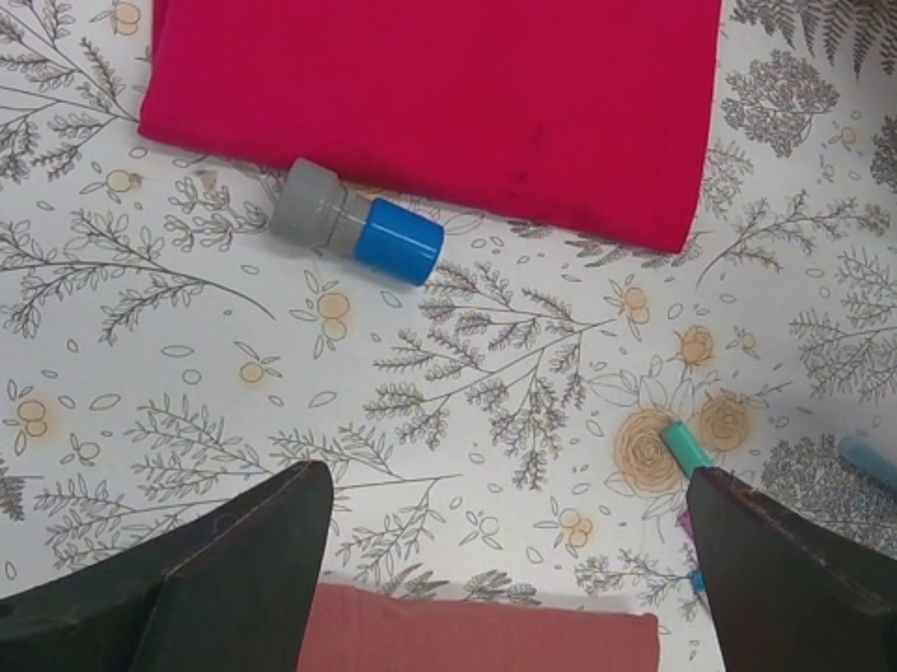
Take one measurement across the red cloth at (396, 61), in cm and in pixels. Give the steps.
Actual size ~ 24.2 cm
Edges: (154, 34), (710, 96)
Apparent size = sqrt((710 - 154)**2 + (96 - 34)**2) = 559 px
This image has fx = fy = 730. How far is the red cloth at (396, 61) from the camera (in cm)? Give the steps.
Depth = focal length * actual size / apparent size = 730 * 24.2 / 559 = 31.6 cm
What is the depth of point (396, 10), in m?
0.306
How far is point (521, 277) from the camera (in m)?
0.329
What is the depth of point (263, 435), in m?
0.290
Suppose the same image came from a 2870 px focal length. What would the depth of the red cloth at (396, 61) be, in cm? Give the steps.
Depth = focal length * actual size / apparent size = 2870 * 24.2 / 559 = 124.2 cm
